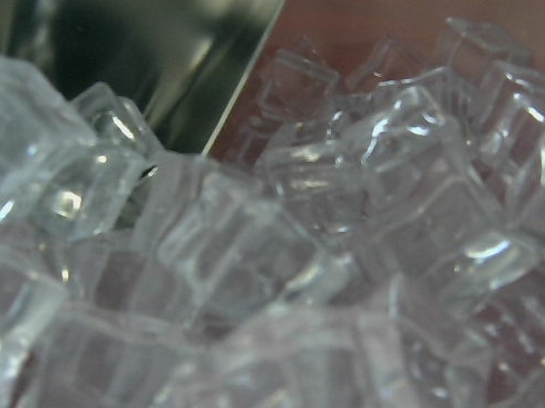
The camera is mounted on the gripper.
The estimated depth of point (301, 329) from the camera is 10.6 cm.
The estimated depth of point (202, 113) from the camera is 15.4 cm.
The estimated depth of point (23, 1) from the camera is 14.7 cm.
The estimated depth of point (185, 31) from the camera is 15.2 cm.
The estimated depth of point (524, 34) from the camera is 16.1 cm.
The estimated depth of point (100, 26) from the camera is 15.0 cm.
